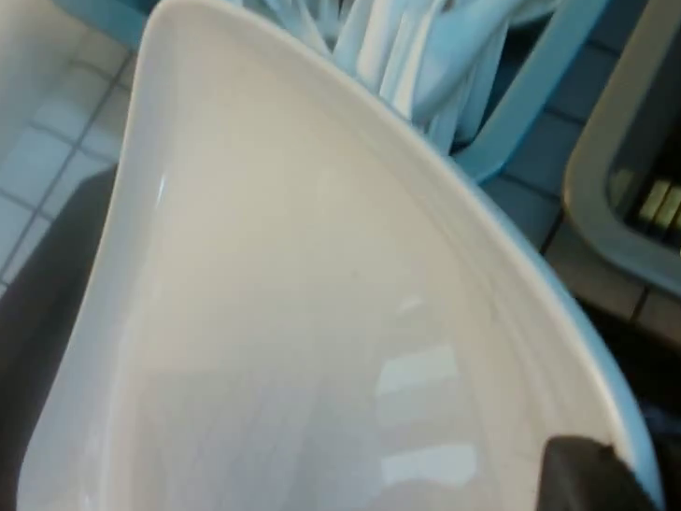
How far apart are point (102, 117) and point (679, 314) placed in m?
0.297

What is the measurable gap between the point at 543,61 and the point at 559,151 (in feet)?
0.298

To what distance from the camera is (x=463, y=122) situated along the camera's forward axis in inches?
15.31

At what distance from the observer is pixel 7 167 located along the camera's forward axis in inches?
17.37

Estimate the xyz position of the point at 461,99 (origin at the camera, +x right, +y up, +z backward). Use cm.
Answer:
(5.3, 6.9, -37.9)

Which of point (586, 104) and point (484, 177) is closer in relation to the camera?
point (484, 177)

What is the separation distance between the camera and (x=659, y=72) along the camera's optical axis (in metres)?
0.325

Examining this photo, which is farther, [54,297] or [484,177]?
[54,297]

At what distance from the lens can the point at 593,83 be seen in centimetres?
41.3

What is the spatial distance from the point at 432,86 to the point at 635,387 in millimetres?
154

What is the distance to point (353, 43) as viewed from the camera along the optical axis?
0.364 meters

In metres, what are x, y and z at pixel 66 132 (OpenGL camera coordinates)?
(-0.144, 0.065, -0.442)

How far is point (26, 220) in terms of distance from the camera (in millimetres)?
430

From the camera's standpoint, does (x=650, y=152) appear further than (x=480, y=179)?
Yes

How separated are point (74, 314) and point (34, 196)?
0.078 meters

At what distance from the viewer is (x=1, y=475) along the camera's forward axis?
378 millimetres

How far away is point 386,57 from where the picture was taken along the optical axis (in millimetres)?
356
